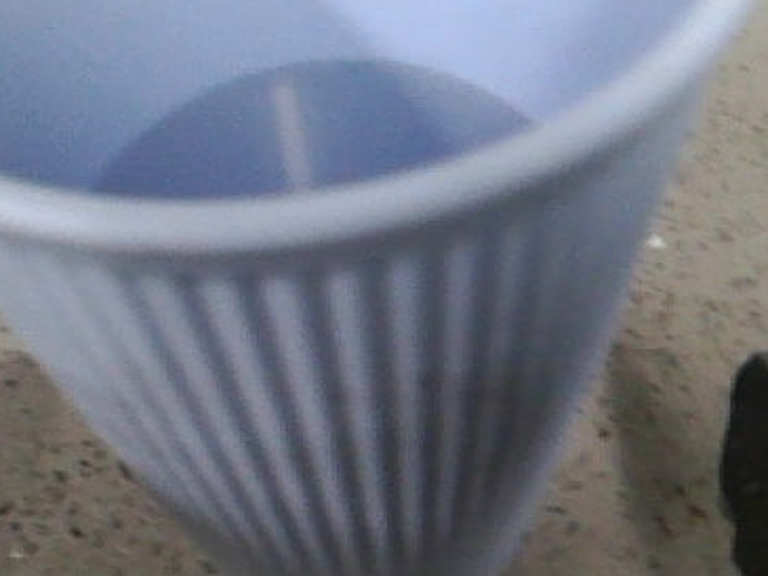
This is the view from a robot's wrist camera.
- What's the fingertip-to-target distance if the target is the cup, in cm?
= 5.4
